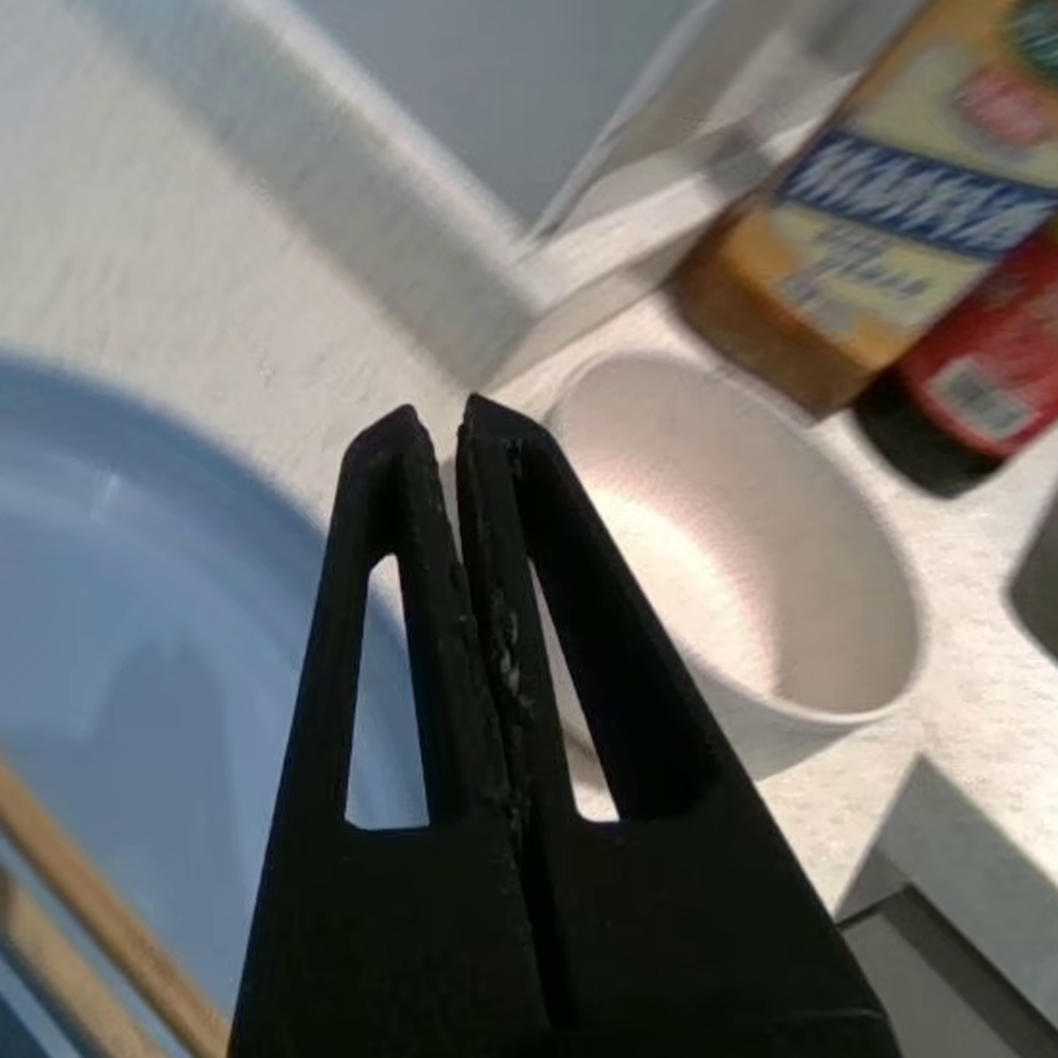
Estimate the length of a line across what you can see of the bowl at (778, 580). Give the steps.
True size ~ 11.0 cm
Endpoints: (651, 356), (861, 726)
Size in the image = sqrt((861 - 651)**2 + (726 - 356)**2) = 425 px
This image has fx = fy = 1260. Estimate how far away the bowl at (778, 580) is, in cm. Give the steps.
Depth = focal length * true size / size in the image = 1260 * 11.0 / 425 = 32.6 cm
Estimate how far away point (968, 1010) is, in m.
0.427
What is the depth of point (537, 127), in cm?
34.3
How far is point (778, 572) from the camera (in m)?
0.352
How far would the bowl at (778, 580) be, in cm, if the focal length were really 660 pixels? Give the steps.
Depth = focal length * true size / size in the image = 660 * 11.0 / 425 = 17.1 cm
